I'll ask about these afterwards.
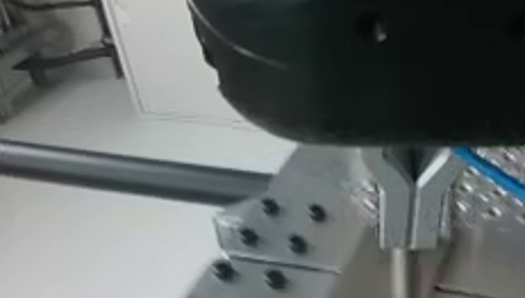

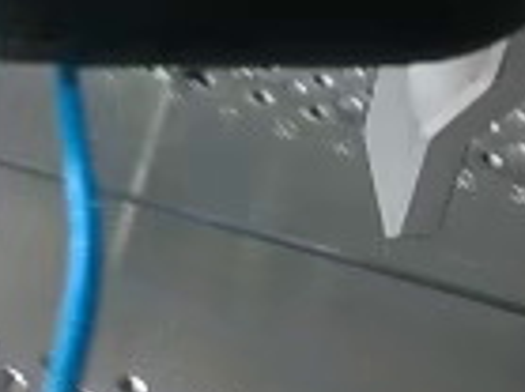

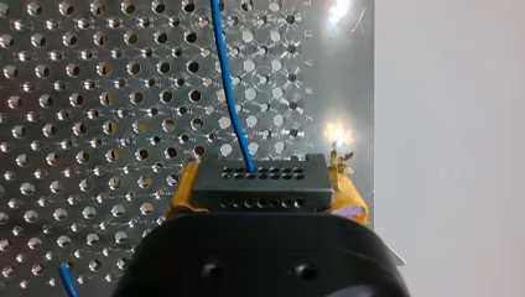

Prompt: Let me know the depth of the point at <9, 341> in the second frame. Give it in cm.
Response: 28.9

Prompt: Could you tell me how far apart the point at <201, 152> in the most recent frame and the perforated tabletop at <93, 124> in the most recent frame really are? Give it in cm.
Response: 7.7

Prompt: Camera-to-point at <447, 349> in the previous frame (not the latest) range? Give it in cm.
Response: 33.3

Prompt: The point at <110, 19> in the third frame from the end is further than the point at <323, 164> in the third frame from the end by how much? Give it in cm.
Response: 143.0

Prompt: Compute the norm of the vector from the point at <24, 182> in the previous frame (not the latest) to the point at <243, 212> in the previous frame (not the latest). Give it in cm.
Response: 6.7

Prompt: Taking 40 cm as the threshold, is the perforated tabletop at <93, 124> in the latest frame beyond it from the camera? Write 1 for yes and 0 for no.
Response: 0

